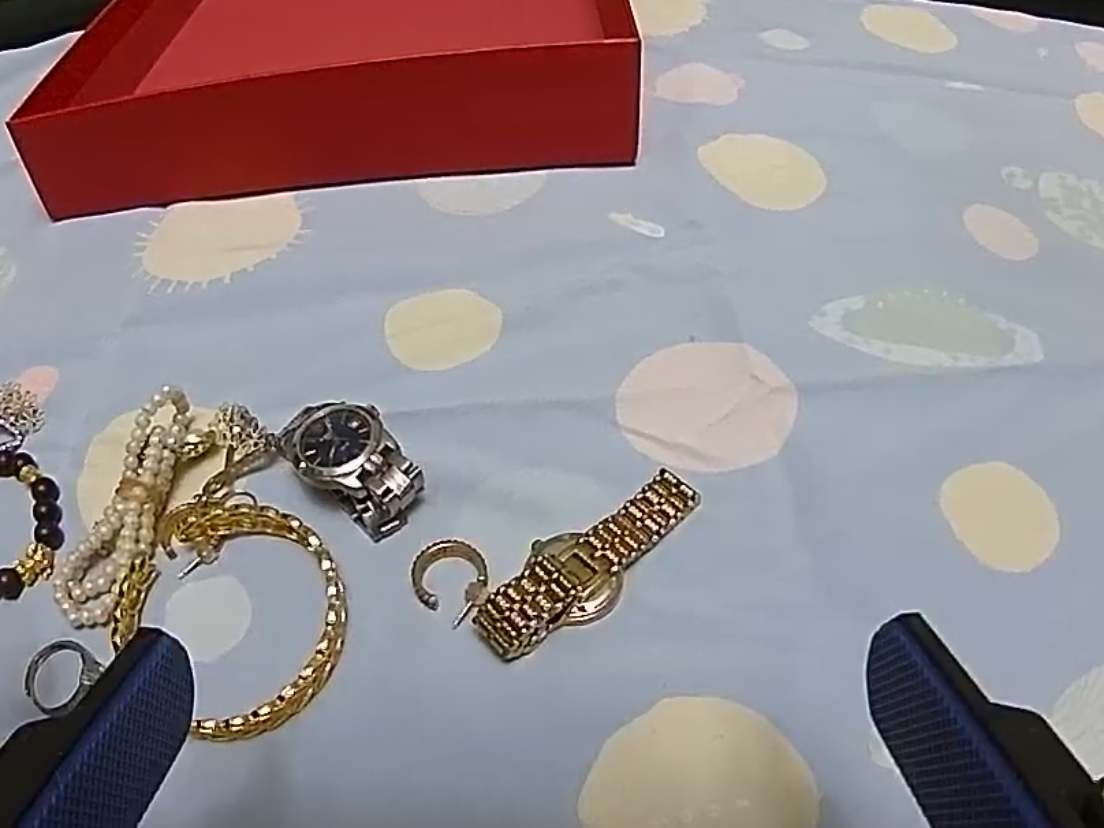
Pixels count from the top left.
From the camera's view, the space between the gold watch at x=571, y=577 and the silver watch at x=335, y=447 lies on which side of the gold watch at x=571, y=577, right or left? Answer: left
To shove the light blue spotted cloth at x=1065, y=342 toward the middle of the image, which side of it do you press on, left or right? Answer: right
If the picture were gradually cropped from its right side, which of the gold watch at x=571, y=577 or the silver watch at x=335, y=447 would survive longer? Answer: the silver watch
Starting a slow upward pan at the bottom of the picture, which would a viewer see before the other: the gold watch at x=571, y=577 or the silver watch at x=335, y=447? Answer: the gold watch
